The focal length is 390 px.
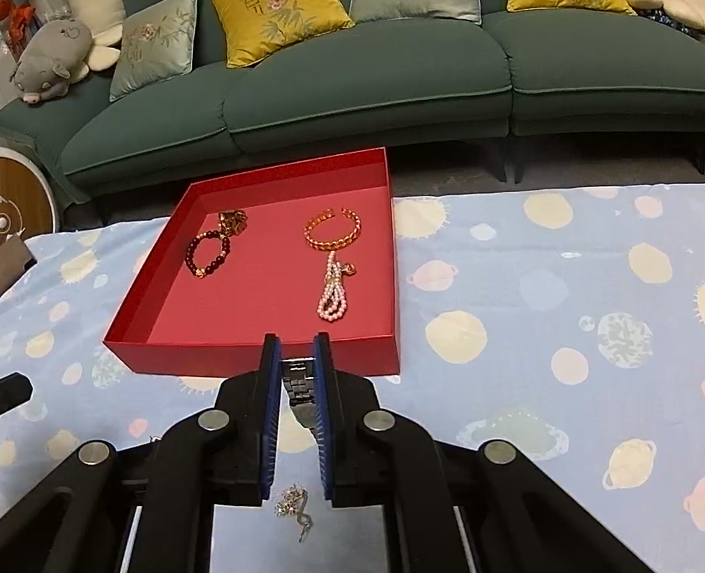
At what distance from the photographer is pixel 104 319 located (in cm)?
37.4

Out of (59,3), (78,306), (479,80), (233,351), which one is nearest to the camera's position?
(233,351)

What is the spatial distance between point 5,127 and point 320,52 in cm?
119.4

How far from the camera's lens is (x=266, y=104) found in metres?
0.85

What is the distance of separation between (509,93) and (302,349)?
78.2cm

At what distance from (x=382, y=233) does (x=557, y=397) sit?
0.22m

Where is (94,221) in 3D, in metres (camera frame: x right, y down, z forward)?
(-1.056, -0.247, 1.351)

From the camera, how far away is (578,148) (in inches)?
40.03

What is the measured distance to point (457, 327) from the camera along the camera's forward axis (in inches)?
11.47

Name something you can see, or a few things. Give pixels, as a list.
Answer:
- dark metal watch band (300, 390)
- loose silver chain (295, 505)
- red tray (251, 355)

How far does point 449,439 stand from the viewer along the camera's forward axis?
0.772ft

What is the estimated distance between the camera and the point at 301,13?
3.204 feet

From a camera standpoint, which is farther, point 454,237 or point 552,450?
point 454,237

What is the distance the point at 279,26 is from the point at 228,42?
206mm

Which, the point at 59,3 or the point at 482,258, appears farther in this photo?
the point at 59,3

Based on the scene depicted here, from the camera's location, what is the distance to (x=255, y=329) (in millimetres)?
330

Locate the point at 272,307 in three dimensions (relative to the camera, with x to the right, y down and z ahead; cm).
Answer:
(-7.1, 1.9, 34.4)

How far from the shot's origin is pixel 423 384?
26.7 centimetres
